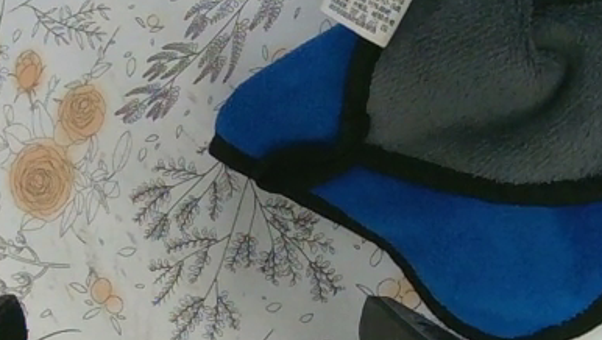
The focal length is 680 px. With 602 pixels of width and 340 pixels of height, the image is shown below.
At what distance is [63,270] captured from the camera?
0.320 metres

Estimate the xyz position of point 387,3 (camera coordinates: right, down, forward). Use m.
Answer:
(0.027, -0.053, 0.230)

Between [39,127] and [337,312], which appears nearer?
[337,312]

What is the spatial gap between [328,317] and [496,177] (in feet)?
0.304

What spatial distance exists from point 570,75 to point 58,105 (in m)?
0.226

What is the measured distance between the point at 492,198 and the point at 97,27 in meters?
0.197

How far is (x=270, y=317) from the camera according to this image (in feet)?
0.958

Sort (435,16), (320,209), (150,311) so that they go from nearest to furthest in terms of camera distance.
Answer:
(435,16) → (320,209) → (150,311)

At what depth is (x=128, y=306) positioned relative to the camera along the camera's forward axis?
31.0cm

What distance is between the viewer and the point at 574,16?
0.710 feet

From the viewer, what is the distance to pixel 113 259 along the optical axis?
12.34 inches

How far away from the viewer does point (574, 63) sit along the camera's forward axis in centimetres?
21.9

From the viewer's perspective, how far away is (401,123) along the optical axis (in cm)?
24.6

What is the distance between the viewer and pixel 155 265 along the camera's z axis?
1.008 feet

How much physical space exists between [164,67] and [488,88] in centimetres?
15.0

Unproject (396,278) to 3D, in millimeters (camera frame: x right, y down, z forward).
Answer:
(38, 45, 280)

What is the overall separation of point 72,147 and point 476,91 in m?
0.192

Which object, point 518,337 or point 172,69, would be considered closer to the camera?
point 518,337

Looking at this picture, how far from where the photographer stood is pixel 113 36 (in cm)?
31.9

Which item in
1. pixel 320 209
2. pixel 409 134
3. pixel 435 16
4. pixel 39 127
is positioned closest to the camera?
pixel 435 16

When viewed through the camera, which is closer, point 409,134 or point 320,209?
point 409,134

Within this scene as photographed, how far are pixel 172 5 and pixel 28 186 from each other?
0.379 feet

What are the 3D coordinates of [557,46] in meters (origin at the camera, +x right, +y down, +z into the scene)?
(0.075, -0.036, 0.219)
